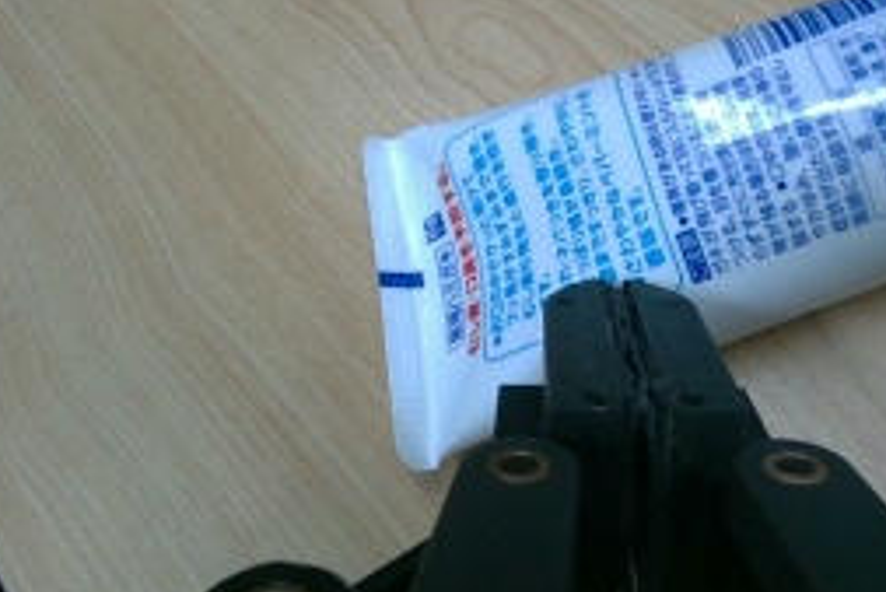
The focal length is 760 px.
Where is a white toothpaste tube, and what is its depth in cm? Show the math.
Pixel: (782, 162)
Endpoints: (795, 13), (883, 283)
Apparent span = sqrt((883 - 795)**2 + (283 - 13)**2) = 284 px
Actual span ~ 4.3 cm
Distance = focal length * actual span / apparent span = 760 * 4.3 / 284 = 11.5 cm
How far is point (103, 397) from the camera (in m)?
0.141
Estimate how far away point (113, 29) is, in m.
0.178
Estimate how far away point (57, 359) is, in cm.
14.6
